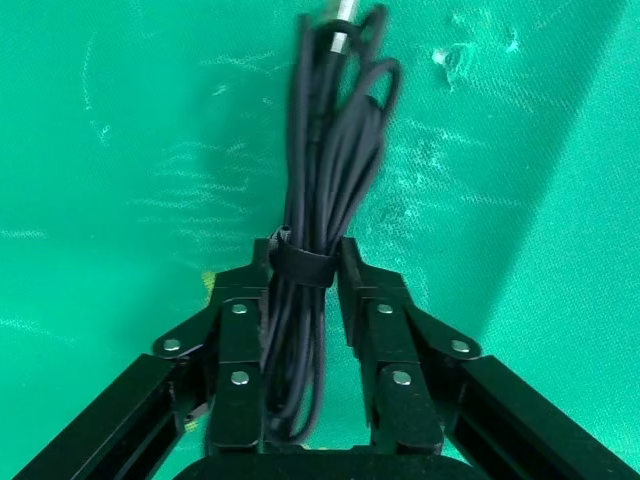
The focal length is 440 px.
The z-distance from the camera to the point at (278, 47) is 0.171 meters.
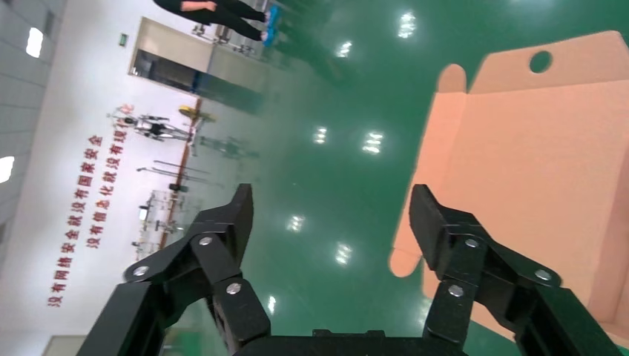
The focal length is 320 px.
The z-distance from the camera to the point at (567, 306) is 0.087 meters.
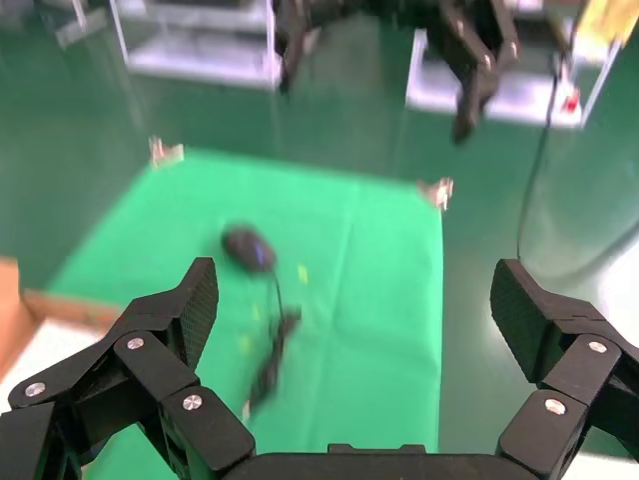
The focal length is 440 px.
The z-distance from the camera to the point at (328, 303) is 0.617 meters.
